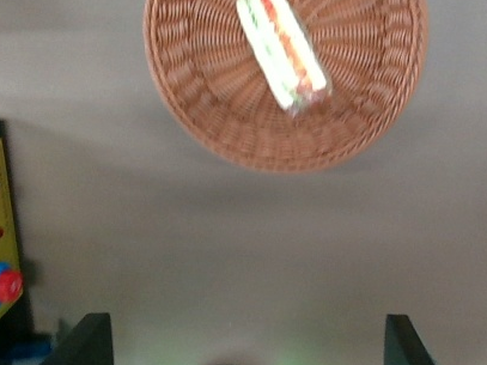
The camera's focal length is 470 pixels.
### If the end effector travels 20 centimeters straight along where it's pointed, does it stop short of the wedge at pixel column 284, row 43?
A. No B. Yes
B

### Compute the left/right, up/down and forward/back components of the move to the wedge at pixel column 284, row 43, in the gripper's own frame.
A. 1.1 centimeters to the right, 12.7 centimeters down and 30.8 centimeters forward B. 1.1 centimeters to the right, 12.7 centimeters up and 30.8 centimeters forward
B

